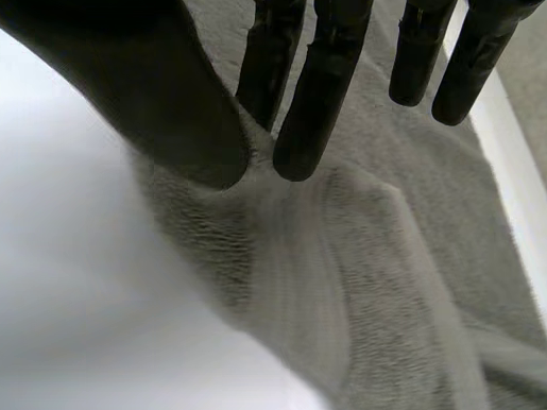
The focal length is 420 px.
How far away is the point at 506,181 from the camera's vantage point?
20.99 inches

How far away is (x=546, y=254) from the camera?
50.1 cm

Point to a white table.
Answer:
(57, 332)

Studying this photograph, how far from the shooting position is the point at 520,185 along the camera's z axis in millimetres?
560

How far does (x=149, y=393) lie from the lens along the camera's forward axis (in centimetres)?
13.6

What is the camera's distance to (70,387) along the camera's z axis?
12.5 centimetres

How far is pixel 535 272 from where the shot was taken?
1.486 feet

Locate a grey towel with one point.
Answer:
(375,312)

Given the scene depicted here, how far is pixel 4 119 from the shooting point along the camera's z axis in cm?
14.4

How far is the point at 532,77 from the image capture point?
707 mm
